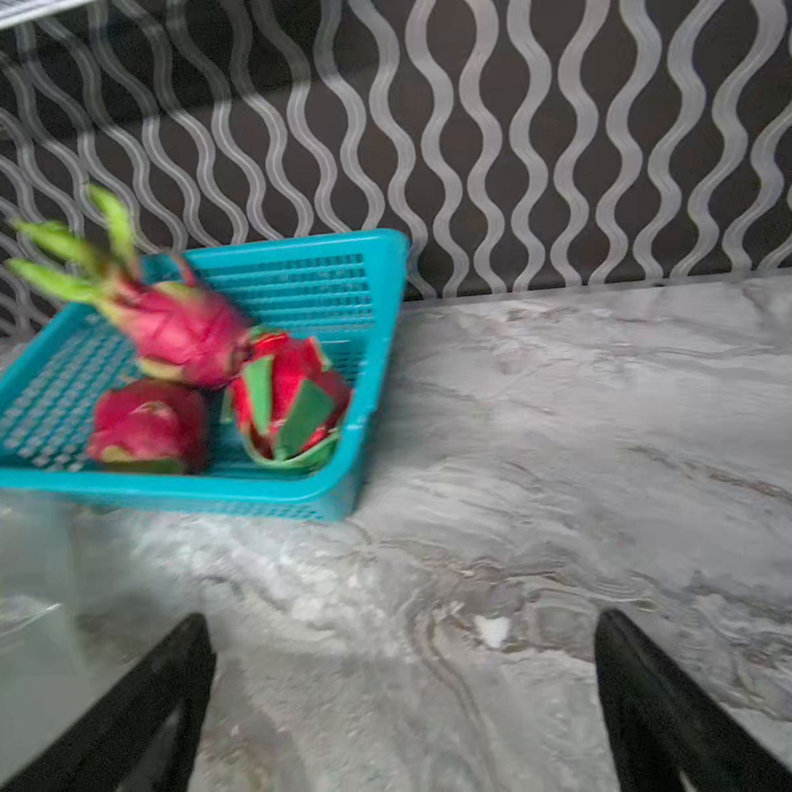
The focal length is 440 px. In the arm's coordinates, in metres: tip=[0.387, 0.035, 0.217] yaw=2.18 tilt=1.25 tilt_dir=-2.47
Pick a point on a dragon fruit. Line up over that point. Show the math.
Dragon fruit: at (150, 424)
Where the gripper would land: (479, 777)
Offset right in the image ≈ -0.234 m
Offset up in the image ≈ 0.197 m
Image right, in the arm's axes = (cos(yaw), sin(yaw)) = (cos(2.18), sin(2.18)) = (-0.572, 0.820)
Image up, in the arm's axes = (-sin(yaw), cos(yaw)) = (-0.820, -0.572)
Move = offset right × image right + offset up × image up = -0.234 × (-0.572, 0.820) + 0.197 × (-0.820, -0.572) = (-0.028, -0.305) m
New position = tip + move = (0.387, 0.035) + (-0.028, -0.305) = (0.359, -0.270) m
Distance to move = √((-0.028)² + (-0.305)²) = 0.306 m
Lined up already (within 0.02 m)? 0.306 ≥ 0.02, so no
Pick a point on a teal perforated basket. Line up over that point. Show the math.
Teal perforated basket: at (322, 287)
Where the gripper would land: (479, 777)
Offset right in the image ≈ -0.121 m
Offset up in the image ≈ 0.366 m
Image right, in the arm's axes = (cos(yaw), sin(yaw)) = (cos(2.18), sin(2.18)) = (-0.572, 0.820)
Image up, in the arm's axes = (-sin(yaw), cos(yaw)) = (-0.820, -0.572)
Move = offset right × image right + offset up × image up = -0.121 × (-0.572, 0.820) + 0.366 × (-0.820, -0.572) = (-0.231, -0.309) m
New position = tip + move = (0.387, 0.035) + (-0.231, -0.309) = (0.156, -0.274) m
Distance to move = √((-0.231)² + (-0.309)²) = 0.386 m
Lined up already (within 0.02 m)? 0.386 ≥ 0.02, so no
